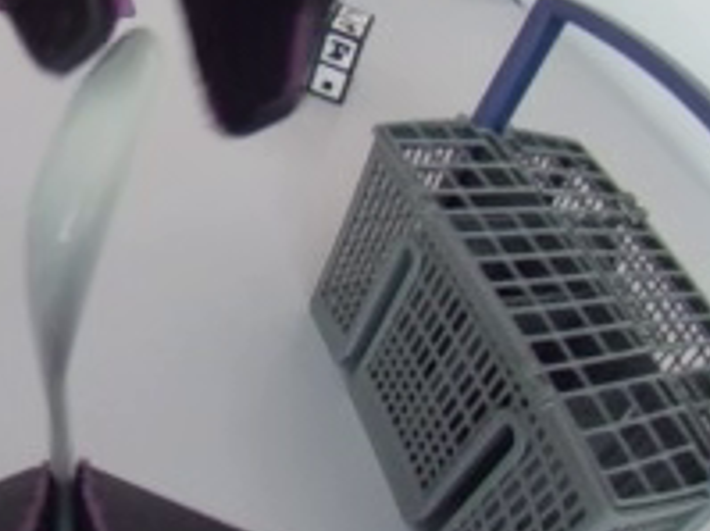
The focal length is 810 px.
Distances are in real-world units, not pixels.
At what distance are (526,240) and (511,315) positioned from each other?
0.055 metres

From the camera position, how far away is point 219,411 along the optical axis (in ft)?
1.256

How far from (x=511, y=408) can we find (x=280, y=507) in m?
0.118

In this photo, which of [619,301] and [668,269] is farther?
[668,269]

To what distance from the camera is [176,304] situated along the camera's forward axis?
0.424m

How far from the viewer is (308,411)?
0.405m

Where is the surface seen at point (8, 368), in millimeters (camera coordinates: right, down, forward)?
(-161, 50, 355)

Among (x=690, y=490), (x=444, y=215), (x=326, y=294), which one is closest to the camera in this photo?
(x=690, y=490)

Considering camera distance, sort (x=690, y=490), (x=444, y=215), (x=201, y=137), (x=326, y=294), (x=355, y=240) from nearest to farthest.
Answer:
(x=690, y=490)
(x=444, y=215)
(x=355, y=240)
(x=326, y=294)
(x=201, y=137)

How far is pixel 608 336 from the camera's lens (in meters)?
0.333

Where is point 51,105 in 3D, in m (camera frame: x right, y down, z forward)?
(-0.205, -0.113, 0.523)

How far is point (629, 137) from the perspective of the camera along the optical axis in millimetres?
825

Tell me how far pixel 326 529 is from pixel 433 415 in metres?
0.070

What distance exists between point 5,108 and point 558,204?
359 millimetres

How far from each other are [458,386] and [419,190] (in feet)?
0.280

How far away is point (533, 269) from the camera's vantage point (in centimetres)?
35.4

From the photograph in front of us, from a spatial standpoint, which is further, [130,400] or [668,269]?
[668,269]

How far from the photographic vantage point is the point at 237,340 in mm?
423

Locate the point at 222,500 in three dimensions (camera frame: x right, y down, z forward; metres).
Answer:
(-0.055, 0.105, 0.348)

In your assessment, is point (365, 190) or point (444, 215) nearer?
point (444, 215)

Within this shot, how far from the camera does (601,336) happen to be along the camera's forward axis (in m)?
0.332

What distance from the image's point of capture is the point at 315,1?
0.279ft

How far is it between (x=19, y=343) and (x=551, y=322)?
24.7 cm
